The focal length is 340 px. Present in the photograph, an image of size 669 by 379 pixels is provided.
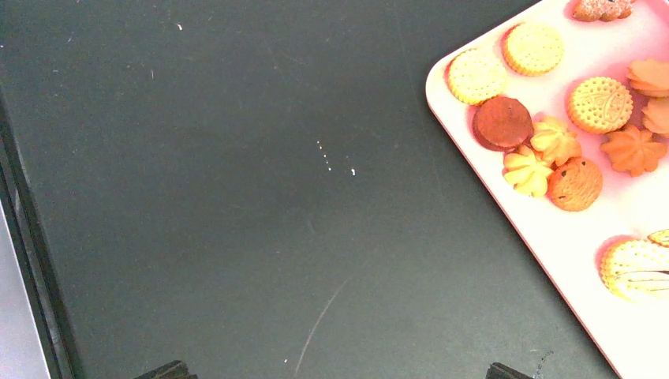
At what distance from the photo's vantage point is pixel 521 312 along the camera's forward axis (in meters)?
0.263

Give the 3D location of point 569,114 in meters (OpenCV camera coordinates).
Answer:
(0.193, -0.064, 0.283)

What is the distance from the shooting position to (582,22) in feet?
0.985

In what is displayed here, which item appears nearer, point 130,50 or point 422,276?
point 422,276

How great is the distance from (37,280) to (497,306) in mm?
397

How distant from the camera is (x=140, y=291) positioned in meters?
0.291

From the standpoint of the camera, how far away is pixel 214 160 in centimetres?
30.7

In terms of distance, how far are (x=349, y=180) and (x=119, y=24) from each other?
0.286m

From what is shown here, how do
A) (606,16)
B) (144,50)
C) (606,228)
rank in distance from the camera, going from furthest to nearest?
(144,50) → (606,16) → (606,228)

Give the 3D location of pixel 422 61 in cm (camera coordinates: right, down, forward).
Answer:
(7.7, -11.8, 30.9)

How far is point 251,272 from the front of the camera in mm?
286

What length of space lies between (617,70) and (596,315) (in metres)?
0.204

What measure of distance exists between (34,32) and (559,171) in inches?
20.25

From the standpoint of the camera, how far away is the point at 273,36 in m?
0.327

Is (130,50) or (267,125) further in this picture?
(130,50)

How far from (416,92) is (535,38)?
0.357 feet

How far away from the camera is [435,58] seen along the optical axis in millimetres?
308

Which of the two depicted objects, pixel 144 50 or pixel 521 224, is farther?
pixel 144 50

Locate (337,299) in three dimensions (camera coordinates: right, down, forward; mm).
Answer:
(0, 86, 276)

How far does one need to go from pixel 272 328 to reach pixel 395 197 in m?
0.146

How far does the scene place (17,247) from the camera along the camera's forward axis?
12.46 inches

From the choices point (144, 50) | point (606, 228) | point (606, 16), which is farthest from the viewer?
point (144, 50)

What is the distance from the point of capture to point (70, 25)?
350 millimetres
